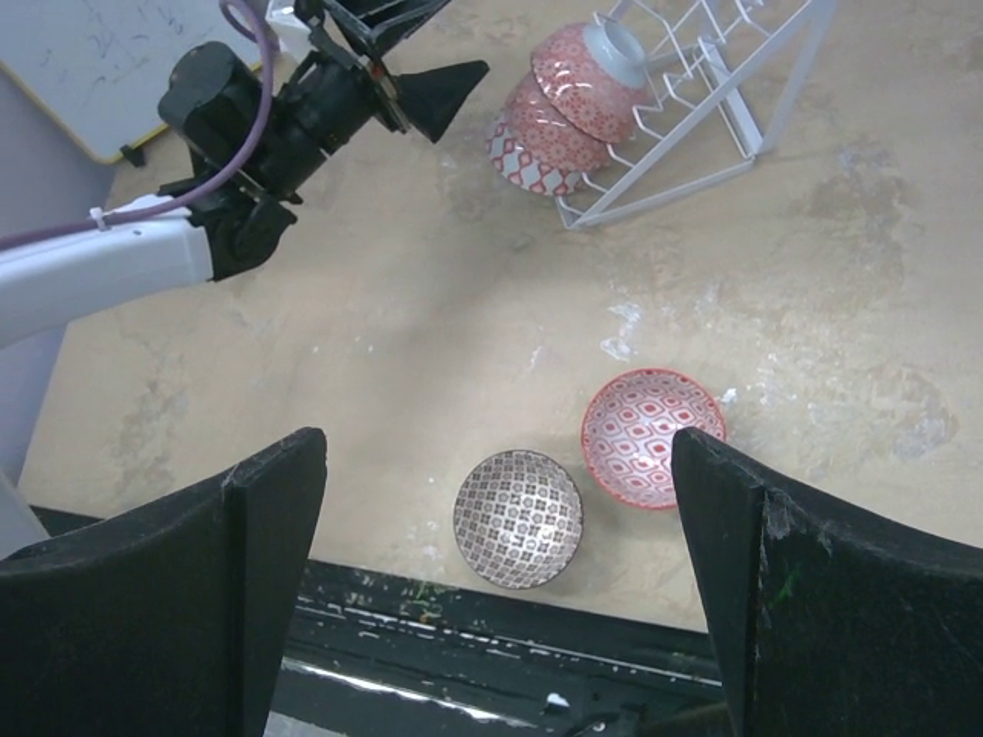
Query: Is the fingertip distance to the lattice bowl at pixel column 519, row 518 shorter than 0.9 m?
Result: yes
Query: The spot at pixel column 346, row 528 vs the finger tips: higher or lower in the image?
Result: lower
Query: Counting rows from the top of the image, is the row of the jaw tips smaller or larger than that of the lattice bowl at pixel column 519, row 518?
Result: smaller
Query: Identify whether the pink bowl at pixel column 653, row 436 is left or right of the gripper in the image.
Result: right
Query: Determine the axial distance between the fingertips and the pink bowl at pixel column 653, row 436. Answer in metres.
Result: 0.209 m
